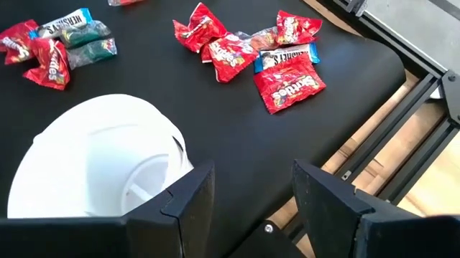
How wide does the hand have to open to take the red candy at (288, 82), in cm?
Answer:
8.1
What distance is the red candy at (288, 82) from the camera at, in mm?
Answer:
319
